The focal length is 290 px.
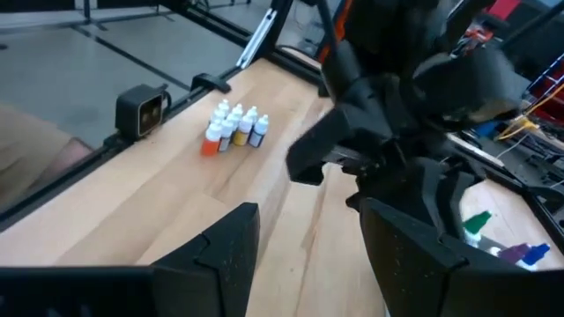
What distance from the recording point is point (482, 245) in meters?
0.321

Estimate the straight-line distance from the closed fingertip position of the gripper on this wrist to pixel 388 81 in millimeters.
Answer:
136

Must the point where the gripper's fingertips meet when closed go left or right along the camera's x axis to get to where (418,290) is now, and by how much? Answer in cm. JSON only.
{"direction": "right", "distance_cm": 2.3}

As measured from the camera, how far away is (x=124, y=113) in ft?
0.988

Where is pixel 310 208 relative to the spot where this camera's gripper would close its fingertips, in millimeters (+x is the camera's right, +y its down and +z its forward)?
(24, 43, 253)

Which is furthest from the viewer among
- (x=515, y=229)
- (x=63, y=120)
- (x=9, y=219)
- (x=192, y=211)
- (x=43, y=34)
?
(x=43, y=34)

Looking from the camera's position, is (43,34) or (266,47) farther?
(43,34)

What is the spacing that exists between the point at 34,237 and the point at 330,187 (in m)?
0.323

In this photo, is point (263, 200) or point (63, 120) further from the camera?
point (63, 120)

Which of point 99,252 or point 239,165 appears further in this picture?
point 239,165

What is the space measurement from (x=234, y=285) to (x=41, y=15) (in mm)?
2547

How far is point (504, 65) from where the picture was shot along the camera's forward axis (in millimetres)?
164

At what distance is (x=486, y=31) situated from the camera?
1.861 meters

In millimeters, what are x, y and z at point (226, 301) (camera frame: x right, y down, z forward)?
(-13, 33, 66)

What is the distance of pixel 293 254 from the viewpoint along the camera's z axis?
299 mm

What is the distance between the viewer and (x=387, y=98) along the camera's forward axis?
197mm

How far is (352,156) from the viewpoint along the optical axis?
0.158 metres

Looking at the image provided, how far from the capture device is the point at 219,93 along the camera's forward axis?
0.482m

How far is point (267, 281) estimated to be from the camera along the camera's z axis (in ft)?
0.869

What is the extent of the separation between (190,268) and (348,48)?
0.204 metres

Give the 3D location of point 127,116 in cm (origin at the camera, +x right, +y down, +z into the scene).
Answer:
(-16.6, -4.6, 30.3)

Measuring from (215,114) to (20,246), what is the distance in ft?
0.729

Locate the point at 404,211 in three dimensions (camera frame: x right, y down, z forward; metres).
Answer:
(0.073, 0.031, 0.171)

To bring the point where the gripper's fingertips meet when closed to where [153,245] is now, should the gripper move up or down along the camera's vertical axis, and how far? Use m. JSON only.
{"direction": "down", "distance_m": 0.056}

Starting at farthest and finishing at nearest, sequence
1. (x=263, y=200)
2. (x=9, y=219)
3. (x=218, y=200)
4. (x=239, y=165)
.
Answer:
(x=239, y=165), (x=263, y=200), (x=218, y=200), (x=9, y=219)

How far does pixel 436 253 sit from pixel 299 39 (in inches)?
144.15

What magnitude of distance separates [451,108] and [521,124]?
7.747ft
